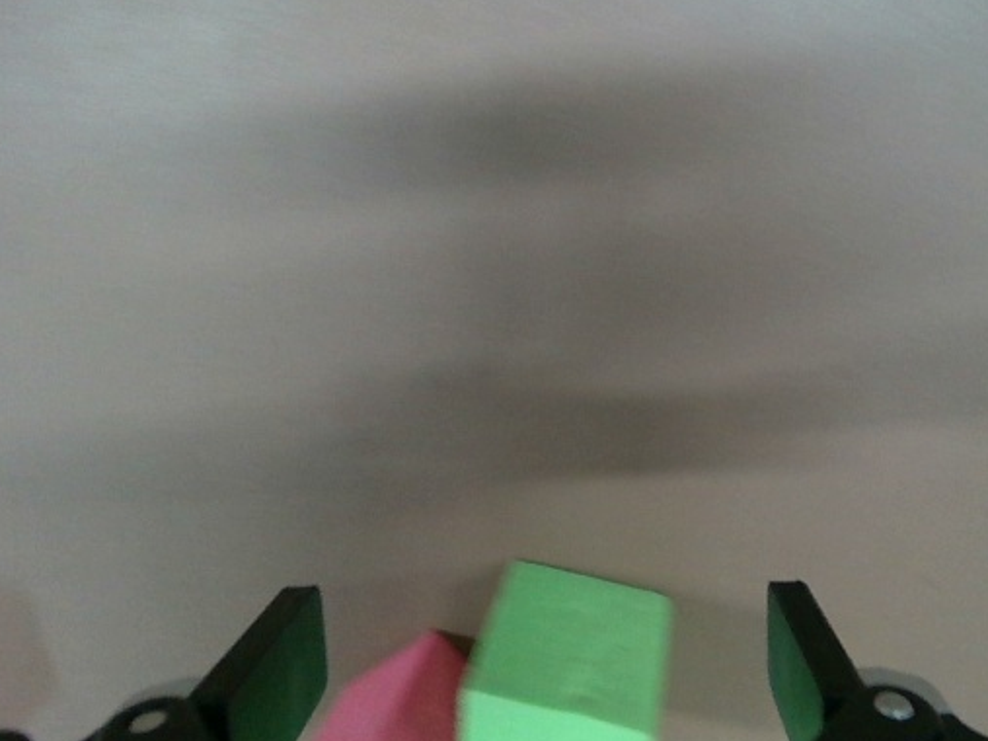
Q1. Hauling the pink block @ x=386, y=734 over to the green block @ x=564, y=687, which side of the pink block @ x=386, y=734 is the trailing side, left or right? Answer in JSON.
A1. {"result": "left"}

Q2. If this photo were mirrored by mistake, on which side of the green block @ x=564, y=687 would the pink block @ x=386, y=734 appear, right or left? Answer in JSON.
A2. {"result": "right"}

